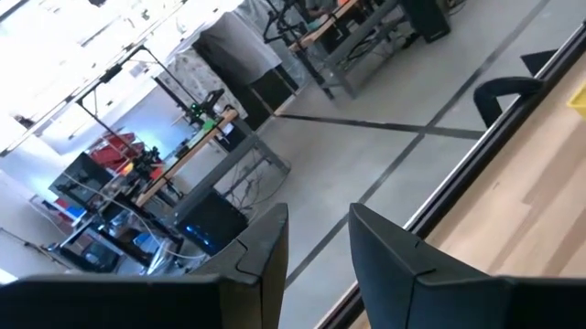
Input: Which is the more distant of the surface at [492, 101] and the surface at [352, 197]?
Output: The surface at [352, 197].
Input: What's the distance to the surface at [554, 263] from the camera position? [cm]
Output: 28 cm.
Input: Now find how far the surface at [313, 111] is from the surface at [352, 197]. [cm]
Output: 222 cm.
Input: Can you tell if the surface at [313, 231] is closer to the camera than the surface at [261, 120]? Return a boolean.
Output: True
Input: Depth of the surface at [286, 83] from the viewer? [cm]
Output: 497 cm.
